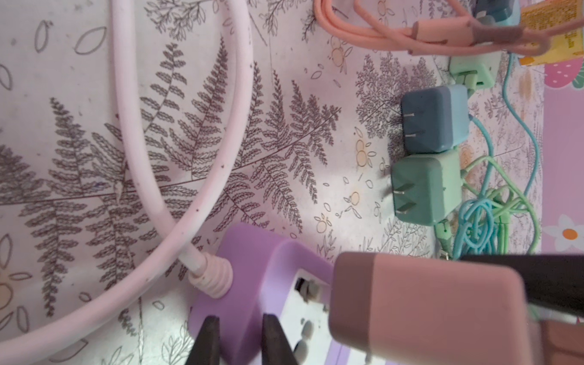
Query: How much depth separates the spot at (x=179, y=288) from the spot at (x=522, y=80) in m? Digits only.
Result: 0.369
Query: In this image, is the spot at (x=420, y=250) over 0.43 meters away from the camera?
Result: No.
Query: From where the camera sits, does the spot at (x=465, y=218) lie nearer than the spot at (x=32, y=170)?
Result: No.
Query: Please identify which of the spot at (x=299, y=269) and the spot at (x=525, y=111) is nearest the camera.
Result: spot at (x=299, y=269)
